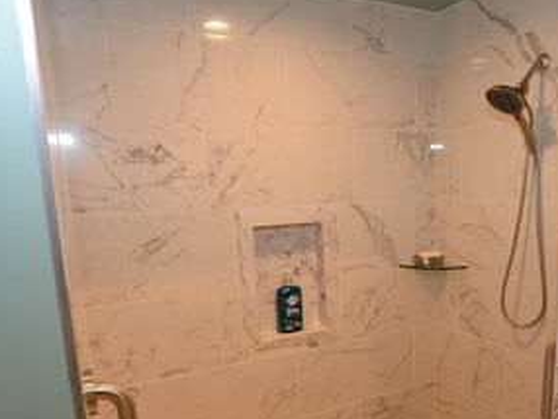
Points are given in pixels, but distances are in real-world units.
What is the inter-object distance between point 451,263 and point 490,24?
0.96 metres

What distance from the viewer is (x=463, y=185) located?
1995 millimetres

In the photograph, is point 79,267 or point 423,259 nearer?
point 79,267

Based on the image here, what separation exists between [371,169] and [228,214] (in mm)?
616

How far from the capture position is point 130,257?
5.68 ft

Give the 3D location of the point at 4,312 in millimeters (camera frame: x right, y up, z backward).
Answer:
(-291, -119, -588)

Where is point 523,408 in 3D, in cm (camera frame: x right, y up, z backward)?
(97, -78, -170)

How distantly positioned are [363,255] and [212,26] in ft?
3.26

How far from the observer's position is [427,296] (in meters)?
2.13

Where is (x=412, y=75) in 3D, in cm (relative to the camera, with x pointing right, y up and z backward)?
(58, 55, -209)

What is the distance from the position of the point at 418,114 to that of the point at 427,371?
1.17 metres

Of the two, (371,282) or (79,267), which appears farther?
(371,282)

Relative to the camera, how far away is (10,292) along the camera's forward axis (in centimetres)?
59

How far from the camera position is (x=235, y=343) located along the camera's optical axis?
186 centimetres

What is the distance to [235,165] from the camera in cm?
185

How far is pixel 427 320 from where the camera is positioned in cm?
214

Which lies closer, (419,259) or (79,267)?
(79,267)

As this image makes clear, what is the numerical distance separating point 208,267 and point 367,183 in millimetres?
719

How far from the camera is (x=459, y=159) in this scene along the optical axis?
6.61 ft

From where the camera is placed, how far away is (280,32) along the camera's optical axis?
191 cm

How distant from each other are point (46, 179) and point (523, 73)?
1.66 m
